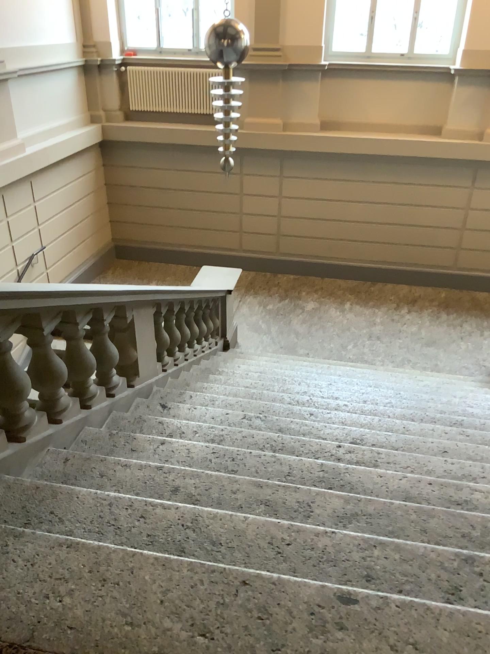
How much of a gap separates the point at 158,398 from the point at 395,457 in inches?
62.7

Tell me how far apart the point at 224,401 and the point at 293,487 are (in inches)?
58.9

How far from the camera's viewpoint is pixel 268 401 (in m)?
3.96

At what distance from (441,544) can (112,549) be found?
1.15 metres

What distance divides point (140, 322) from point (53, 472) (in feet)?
4.80

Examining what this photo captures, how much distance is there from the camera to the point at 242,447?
2.87 metres

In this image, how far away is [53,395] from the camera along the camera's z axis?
8.32ft

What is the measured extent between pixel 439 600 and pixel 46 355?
5.95 ft

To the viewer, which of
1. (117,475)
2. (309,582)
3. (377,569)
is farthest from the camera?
(117,475)

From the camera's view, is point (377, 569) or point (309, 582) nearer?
point (309, 582)

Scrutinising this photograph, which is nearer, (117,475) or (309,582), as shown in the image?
(309,582)

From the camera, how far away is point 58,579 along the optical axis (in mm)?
1576

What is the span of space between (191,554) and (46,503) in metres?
0.61

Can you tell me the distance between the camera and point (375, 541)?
1.93m

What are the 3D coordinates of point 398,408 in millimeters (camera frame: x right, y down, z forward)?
(1138, 655, 3996)

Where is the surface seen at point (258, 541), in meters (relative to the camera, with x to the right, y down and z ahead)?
(0.05, 0.78, 1.90)

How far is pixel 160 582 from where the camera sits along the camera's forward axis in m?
1.57

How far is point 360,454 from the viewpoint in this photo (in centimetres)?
296

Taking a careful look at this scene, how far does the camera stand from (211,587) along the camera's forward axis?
5.10 ft

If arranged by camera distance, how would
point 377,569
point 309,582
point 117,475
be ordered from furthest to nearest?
point 117,475 > point 377,569 > point 309,582

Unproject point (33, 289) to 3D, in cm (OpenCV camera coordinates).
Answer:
(-86, -13, 220)

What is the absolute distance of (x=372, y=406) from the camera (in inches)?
159
